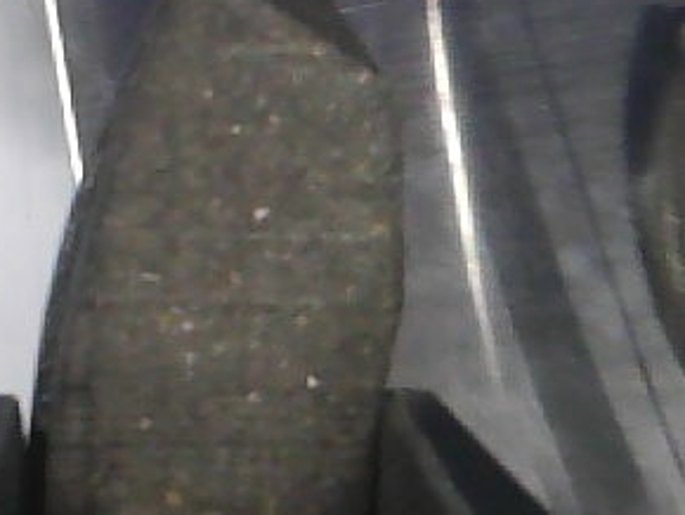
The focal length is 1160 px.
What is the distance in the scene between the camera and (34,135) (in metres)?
1.059

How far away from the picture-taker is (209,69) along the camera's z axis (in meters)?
0.109

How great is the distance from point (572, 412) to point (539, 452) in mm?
12

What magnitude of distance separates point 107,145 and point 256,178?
0.015 meters

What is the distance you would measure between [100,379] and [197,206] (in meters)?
0.019

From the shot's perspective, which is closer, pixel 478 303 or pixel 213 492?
pixel 213 492

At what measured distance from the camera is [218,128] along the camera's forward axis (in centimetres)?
11.0

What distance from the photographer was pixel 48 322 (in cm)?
11.4

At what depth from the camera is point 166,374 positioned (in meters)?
0.111

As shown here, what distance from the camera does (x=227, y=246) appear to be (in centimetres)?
11.1

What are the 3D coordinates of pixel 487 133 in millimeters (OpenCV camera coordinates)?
(34, -29, 276)

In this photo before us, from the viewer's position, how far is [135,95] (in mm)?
108

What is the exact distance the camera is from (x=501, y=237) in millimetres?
272

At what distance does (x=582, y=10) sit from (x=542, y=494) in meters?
0.113

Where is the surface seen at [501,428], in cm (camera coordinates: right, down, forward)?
(3.5, 3.7, 26.6)

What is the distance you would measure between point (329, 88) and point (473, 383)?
0.163 m

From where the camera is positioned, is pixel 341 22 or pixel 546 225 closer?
pixel 341 22

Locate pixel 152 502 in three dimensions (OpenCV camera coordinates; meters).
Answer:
(-0.018, 0.023, 0.112)

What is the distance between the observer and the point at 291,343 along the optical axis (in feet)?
0.371

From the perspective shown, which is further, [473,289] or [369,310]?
[473,289]

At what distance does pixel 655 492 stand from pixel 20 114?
89.5cm
